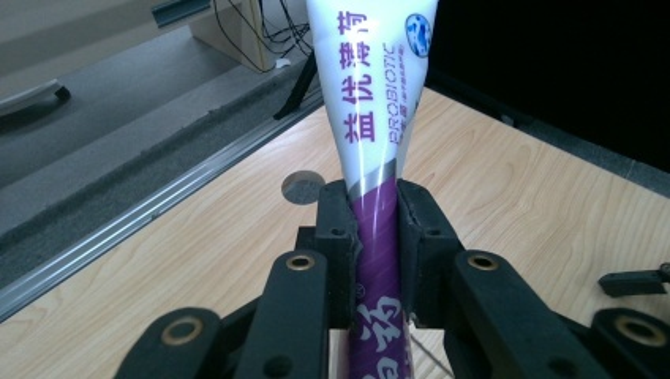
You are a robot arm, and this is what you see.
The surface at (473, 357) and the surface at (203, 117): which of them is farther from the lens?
surface at (203, 117)
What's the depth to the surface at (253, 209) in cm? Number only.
36.4
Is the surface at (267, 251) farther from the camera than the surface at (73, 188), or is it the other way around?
surface at (73, 188)
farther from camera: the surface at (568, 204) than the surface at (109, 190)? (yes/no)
No.
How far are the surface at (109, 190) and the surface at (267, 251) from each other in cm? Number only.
111.1
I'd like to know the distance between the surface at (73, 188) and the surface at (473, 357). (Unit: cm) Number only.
144.8
